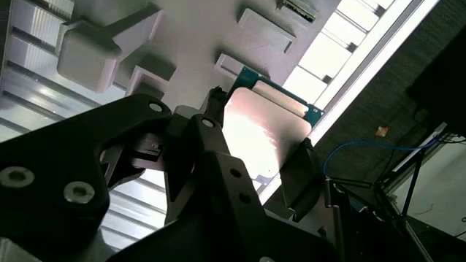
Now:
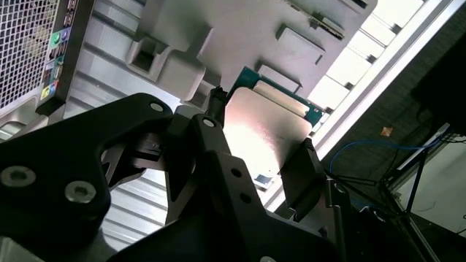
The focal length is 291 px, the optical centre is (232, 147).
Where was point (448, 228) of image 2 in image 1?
[446, 231]
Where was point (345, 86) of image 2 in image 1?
[323, 79]
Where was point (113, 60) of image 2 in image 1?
[50, 50]
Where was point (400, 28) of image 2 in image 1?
[384, 10]
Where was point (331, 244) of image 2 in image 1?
on the gripper
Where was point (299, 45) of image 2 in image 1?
[264, 30]
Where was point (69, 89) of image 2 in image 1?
[2, 83]
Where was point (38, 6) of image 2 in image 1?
out of view
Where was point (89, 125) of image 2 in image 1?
on the gripper
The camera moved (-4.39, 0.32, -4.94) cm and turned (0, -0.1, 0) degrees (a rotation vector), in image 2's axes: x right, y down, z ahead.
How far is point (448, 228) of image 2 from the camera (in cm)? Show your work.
Same point in image 1: (446, 231)
Lens distortion: small
Without the rotation = (446, 231) rotated by (0, 0.1, 0) degrees = (447, 231)
Disparity in y = 231 - 228 = 3 px, too small to triangulate
Estimated depth ≈ 145.6 cm
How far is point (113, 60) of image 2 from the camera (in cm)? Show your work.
Same point in image 1: (50, 50)
Lens distortion: small
Without the rotation = (50, 50) rotated by (0, 0.1, 0) degrees = (51, 50)
Disparity in x = 51 - 113 = -62 px
Pixels from centre = 51 - 232 = -181 px
Depth = (focal length × move right - pixels from centre × move ahead) / disparity = (291 × (-4.39) - (-181) × (-4.94)) / (-62) = (-1277.49 - 894.14) / (-62) = -2171.63 / (-62) = 35.0 cm
